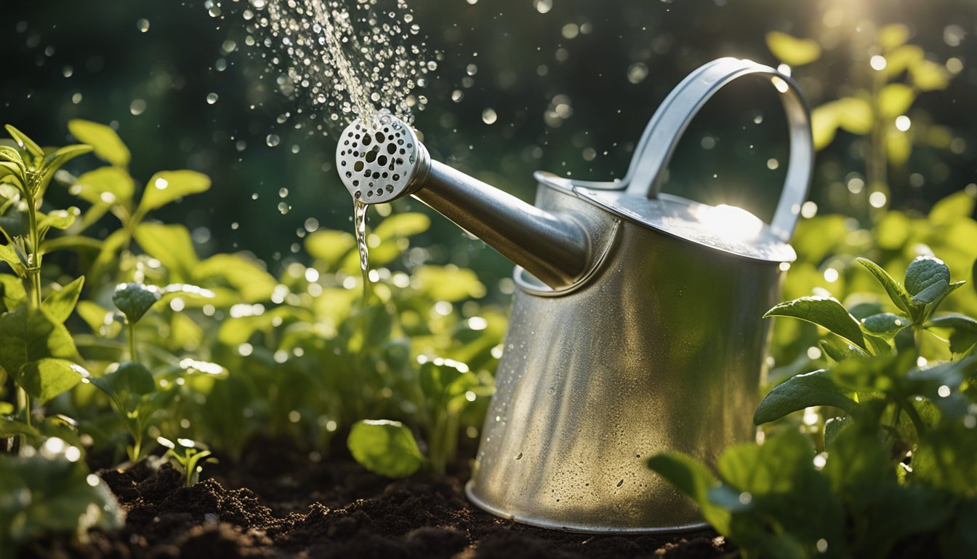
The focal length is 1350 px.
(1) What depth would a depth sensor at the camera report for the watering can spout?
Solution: roughly 0.809 m
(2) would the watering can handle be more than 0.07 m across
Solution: yes
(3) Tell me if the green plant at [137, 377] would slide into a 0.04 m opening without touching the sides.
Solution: no
